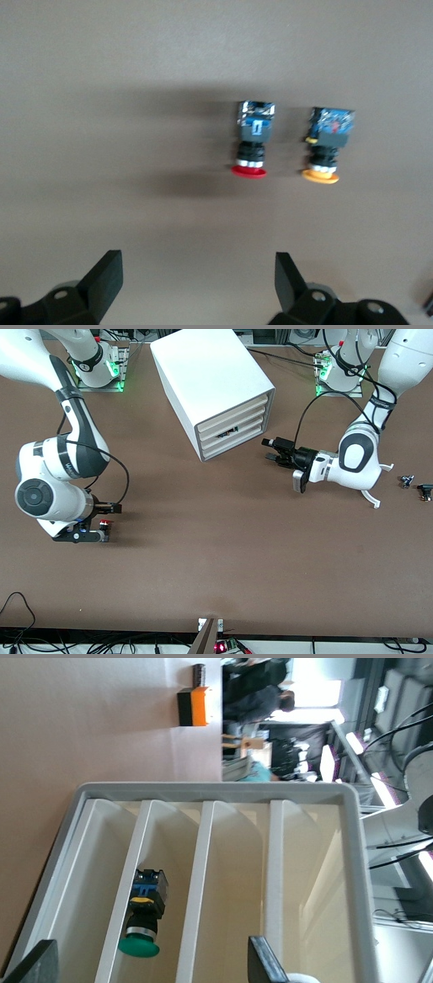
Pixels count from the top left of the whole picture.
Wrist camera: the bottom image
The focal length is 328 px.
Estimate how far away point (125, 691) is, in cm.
47.2
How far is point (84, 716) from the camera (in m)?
0.375
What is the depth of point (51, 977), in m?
0.143
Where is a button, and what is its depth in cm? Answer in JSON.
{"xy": [143, 917], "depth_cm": 30.2}
